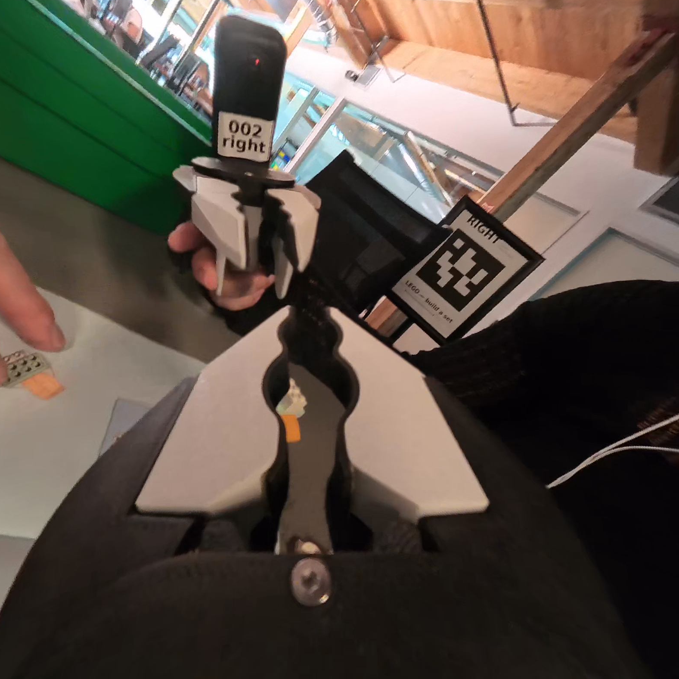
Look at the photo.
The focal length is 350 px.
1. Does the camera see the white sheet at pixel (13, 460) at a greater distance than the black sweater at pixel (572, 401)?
no
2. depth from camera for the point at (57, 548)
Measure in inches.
roughly 2.1in
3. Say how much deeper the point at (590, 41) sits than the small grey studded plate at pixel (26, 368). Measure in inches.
roughly 126.5in
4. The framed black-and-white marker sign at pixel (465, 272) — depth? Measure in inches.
roughly 35.8in
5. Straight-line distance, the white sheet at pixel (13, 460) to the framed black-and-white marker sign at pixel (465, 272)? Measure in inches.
roughly 36.6in
